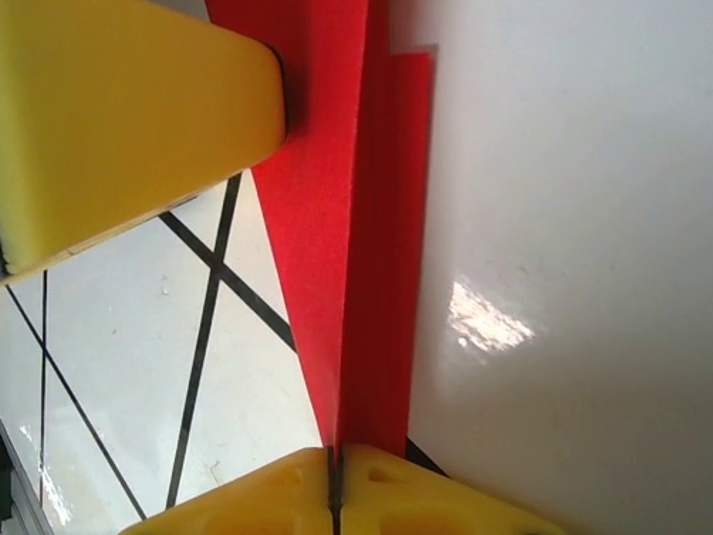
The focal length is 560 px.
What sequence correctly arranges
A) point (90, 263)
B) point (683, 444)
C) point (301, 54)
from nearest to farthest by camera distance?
point (683, 444) < point (301, 54) < point (90, 263)

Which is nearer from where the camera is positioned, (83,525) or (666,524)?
(666,524)

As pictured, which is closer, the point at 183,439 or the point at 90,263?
the point at 183,439

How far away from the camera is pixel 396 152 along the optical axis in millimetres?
78

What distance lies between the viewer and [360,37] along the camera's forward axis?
0.076 meters

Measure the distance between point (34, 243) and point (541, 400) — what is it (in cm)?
6.3

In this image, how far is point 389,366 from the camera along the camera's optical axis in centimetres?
8.5

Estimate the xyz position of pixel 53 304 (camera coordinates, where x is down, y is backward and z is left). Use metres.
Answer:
(0.014, -0.199, 0.112)

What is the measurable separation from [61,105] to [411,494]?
0.063 meters

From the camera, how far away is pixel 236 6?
0.095 metres

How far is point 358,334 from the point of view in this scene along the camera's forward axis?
86 millimetres

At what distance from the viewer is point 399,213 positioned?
0.080 meters

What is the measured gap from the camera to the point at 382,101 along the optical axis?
0.256 ft

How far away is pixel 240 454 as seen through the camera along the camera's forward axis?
123 mm

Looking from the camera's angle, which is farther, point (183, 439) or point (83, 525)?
point (83, 525)

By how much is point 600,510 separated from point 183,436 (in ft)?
0.343

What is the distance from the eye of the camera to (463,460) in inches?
3.17

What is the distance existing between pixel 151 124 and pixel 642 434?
0.218 ft

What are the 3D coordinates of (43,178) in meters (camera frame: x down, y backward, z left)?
(-0.010, -0.059, 0.034)

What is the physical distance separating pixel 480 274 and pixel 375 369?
0.076ft

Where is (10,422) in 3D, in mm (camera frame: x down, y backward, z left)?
(81, -282, 182)

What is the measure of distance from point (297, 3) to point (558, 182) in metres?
0.047

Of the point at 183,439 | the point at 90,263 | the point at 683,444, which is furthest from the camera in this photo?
the point at 90,263
